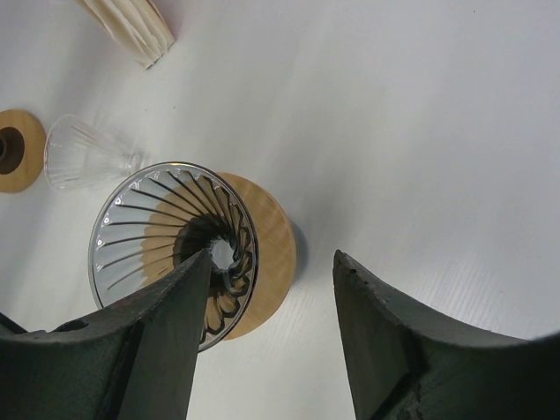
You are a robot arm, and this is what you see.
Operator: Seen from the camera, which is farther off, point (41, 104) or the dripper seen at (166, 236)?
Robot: point (41, 104)
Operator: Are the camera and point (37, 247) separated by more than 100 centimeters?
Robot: No.
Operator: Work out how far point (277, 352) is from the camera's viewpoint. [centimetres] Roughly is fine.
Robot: 37
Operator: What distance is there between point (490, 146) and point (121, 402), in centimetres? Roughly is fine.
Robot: 37
